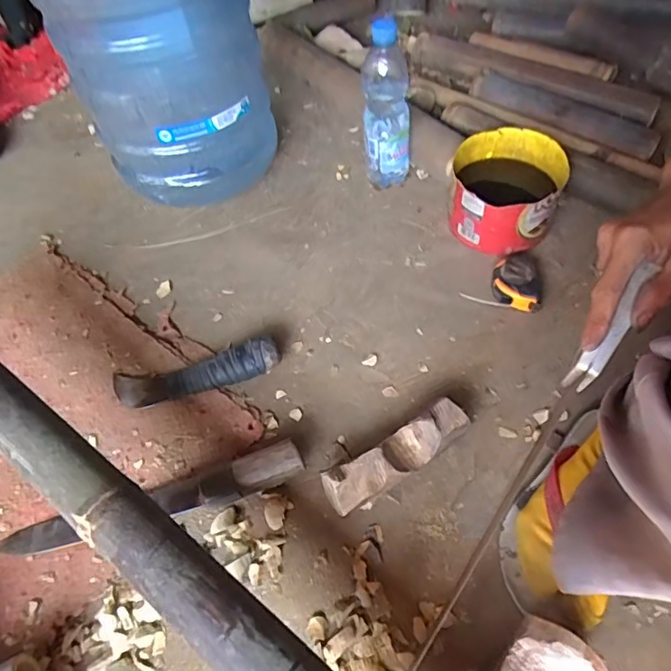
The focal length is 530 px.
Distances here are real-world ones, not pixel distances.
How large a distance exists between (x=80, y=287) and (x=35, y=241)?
14.9cm

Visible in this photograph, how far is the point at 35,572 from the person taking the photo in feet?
1.737

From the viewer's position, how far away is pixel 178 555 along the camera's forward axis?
1.411ft

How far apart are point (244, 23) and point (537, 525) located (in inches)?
26.69

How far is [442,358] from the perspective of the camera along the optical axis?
2.126 feet

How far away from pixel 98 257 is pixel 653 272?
70.6 cm

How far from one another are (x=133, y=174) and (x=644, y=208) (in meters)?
0.673

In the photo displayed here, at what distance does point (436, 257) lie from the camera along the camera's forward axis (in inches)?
28.80

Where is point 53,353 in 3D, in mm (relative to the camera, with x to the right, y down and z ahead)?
(-363, 24, 684)

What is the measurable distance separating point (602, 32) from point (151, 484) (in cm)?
96.5

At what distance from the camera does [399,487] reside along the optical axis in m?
0.565

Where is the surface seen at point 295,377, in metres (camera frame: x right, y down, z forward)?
(-0.049, 0.051, 0.650)

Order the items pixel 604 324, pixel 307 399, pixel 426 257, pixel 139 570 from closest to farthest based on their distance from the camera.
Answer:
pixel 604 324
pixel 139 570
pixel 307 399
pixel 426 257

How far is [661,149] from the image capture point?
80.0 centimetres

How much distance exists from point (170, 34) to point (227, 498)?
1.736 feet

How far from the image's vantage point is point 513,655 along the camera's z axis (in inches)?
17.17

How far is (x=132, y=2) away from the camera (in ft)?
1.871

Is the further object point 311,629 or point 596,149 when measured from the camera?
point 596,149

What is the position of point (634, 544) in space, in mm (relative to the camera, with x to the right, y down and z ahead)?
(163, 114, 290)

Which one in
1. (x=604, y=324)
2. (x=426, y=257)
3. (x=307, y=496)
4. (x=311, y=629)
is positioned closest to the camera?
(x=604, y=324)

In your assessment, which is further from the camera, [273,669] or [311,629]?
[311,629]

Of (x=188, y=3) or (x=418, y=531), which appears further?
(x=188, y=3)

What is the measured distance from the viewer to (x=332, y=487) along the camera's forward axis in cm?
52.3
